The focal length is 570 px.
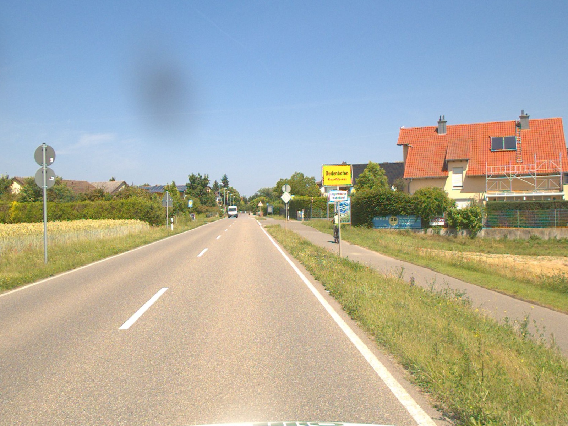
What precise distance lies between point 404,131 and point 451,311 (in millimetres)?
54949

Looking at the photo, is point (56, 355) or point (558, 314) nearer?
point (56, 355)

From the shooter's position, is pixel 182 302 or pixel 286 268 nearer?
pixel 182 302

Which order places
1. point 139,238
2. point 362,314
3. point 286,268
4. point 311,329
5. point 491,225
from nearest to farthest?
1. point 311,329
2. point 362,314
3. point 286,268
4. point 139,238
5. point 491,225

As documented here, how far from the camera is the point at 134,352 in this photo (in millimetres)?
6325

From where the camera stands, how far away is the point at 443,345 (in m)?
6.23

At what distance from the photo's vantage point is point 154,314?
8.53 metres

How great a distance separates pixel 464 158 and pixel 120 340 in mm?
51188

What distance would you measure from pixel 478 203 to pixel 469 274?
29.8m

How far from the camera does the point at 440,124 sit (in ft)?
195

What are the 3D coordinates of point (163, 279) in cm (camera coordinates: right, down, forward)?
(-276, 145, 1302)

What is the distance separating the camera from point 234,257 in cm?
1917

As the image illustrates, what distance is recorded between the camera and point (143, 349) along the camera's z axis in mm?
6373

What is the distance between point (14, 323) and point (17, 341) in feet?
4.85

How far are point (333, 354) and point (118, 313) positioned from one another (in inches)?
154

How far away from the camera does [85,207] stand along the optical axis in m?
57.8

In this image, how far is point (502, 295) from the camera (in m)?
13.5

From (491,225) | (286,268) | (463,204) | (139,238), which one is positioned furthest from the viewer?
(463,204)

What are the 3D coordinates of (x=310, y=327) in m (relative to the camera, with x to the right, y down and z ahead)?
(0.35, 1.47, 7.73)

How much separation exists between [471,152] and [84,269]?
47.1 m

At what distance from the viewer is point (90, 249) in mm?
22439

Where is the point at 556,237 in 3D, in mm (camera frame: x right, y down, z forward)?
(19980, 1694, 42706)

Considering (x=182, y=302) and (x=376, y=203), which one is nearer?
(x=182, y=302)
